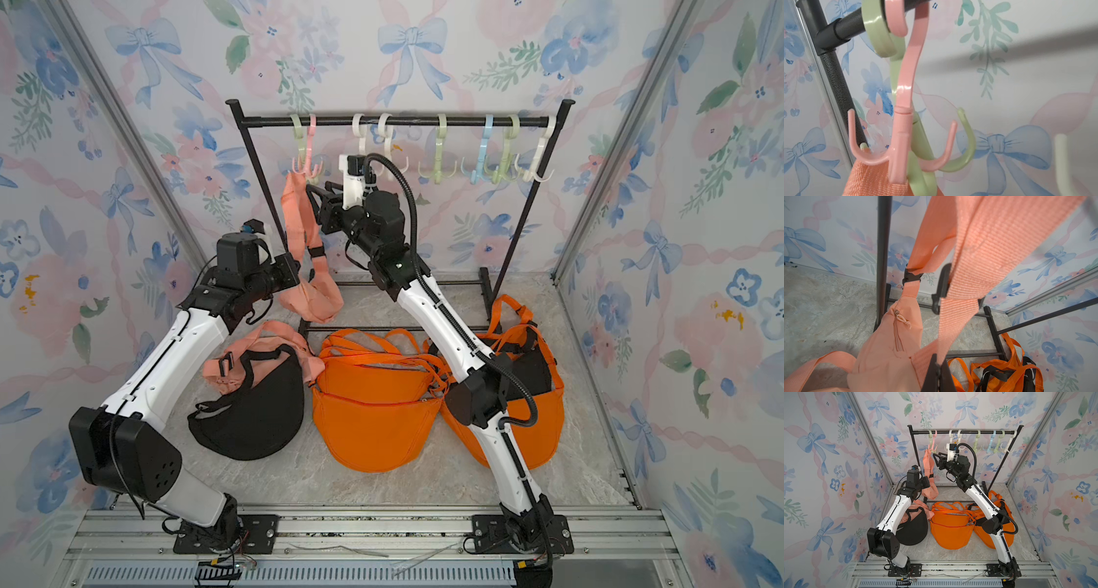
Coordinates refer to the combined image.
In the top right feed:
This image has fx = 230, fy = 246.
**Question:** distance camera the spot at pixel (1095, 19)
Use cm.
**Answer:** 27 cm

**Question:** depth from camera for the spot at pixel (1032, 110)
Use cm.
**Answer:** 34 cm

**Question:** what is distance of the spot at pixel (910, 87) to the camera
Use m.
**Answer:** 0.12 m

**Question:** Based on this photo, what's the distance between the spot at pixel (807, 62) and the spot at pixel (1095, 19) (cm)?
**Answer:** 55 cm

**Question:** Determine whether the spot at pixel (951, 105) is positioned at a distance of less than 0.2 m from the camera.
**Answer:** no

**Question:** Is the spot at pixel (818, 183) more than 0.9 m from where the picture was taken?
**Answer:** no

